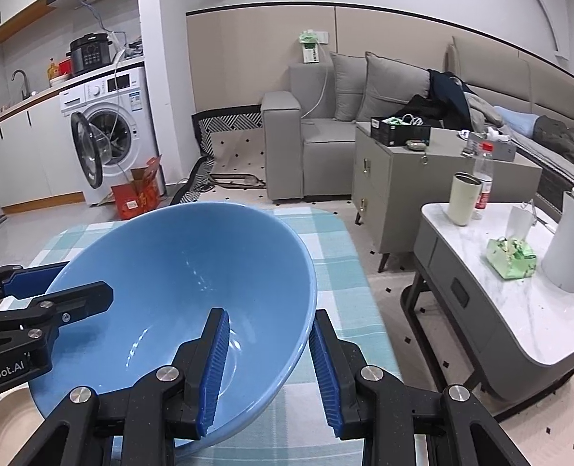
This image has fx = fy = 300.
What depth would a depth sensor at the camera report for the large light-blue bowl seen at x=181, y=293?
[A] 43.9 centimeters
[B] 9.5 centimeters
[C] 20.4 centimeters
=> [C]
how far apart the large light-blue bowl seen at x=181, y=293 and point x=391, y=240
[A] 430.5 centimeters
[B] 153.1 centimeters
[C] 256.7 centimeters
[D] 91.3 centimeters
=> [D]
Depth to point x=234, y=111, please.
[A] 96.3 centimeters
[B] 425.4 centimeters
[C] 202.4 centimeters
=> [C]
